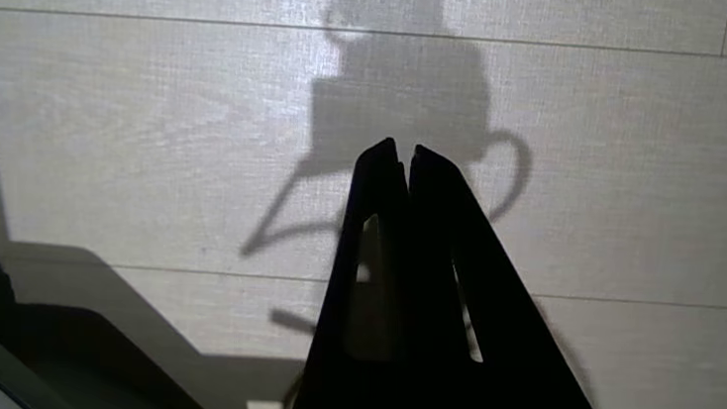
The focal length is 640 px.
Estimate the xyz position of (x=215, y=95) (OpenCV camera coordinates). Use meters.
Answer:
(-0.112, -0.082, 0.477)

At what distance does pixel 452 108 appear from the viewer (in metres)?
0.48

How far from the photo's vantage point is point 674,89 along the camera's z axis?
0.47 metres

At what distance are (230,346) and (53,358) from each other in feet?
0.49

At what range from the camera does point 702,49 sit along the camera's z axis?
0.47 meters

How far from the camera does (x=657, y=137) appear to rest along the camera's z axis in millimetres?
483

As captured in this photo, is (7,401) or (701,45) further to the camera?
(701,45)

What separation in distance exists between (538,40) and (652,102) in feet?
0.33

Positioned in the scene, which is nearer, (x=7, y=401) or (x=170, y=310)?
(x=7, y=401)

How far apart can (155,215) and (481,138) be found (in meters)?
0.26

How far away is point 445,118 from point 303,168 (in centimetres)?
11.4

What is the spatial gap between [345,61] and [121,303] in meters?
0.27

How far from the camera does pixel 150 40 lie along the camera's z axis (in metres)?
0.47

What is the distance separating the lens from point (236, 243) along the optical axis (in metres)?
0.51

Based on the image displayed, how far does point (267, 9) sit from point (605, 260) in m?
0.32

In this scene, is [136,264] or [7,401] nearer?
[7,401]

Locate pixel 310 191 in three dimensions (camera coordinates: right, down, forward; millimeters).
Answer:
(-41, -11, 495)

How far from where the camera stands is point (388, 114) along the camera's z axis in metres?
0.48

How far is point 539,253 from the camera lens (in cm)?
50.6

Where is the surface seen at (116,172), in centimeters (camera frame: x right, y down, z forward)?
(-19.2, -2.5, 49.2)

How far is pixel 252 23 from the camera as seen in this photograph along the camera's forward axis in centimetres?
46.4
